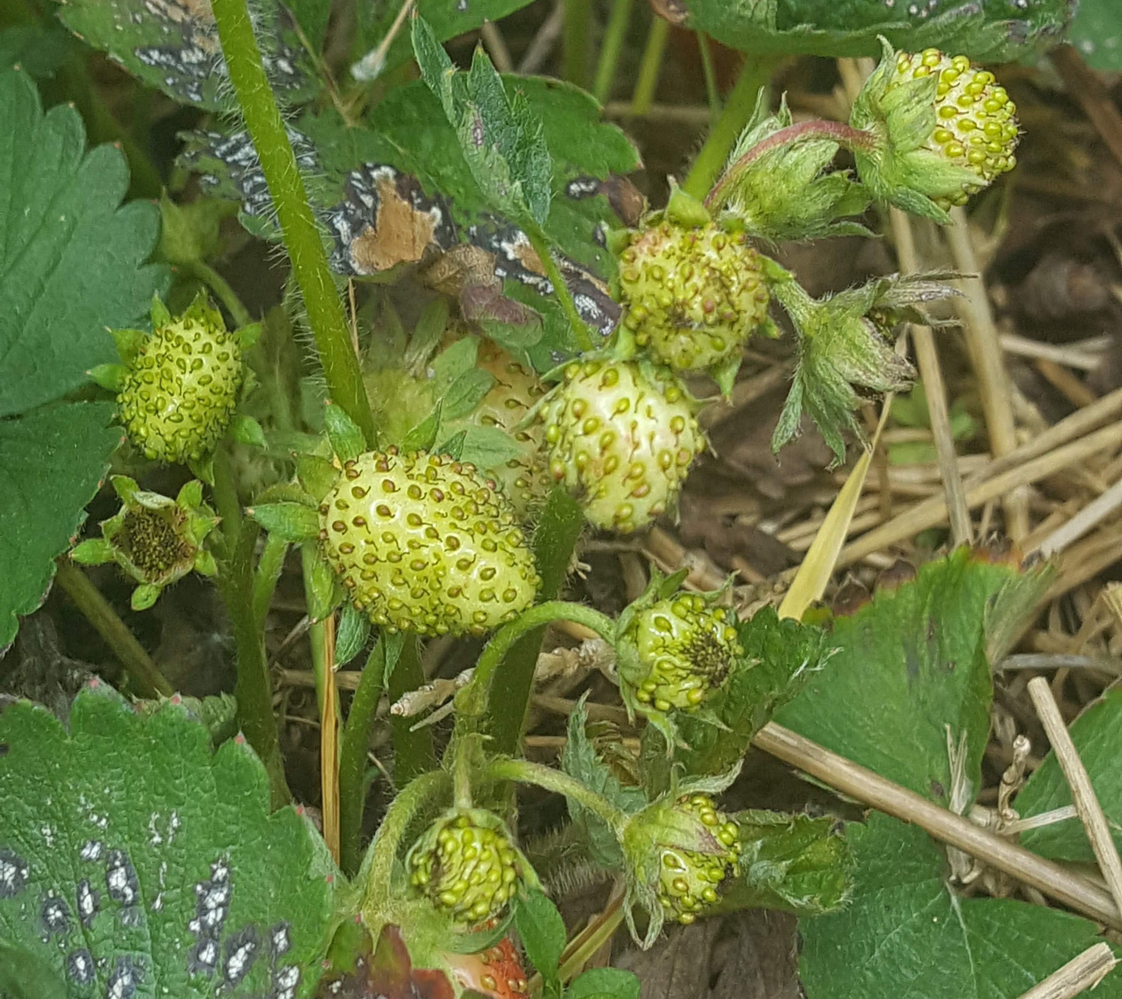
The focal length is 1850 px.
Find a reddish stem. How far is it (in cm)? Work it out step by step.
Location: (792, 137)
Edge pixels: (705, 200), (871, 133)
Apparent size = √((871 − 705)² + (200 − 133)²) = 179 px
Physical size ≈ 2.0 cm
Distance from the camera = focal length × physical size / apparent size = 1850 × 2.0 / 179 = 20.7 cm
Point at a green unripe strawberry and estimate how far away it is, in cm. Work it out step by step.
Location: (425, 545)
Edge pixels: (331, 491), (528, 603)
Apparent size = √((528 − 331)² + (603 − 491)²) = 227 px
Physical size ≈ 2.4 cm
Distance from the camera = focal length × physical size / apparent size = 1850 × 2.4 / 227 = 19.6 cm
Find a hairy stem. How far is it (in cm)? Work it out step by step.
Location: (251, 659)
Edge pixels: (242, 520), (274, 805)
Apparent size = √((274 − 242)² + (805 − 520)²) = 287 px
Physical size ≈ 3.7 cm
Distance from the camera = focal length × physical size / apparent size = 1850 × 3.7 / 287 = 23.9 cm
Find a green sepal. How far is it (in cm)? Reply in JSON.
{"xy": [287, 520], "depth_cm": 20.8}
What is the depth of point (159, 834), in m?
0.221
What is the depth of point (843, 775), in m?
0.256
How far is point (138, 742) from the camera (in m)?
0.225
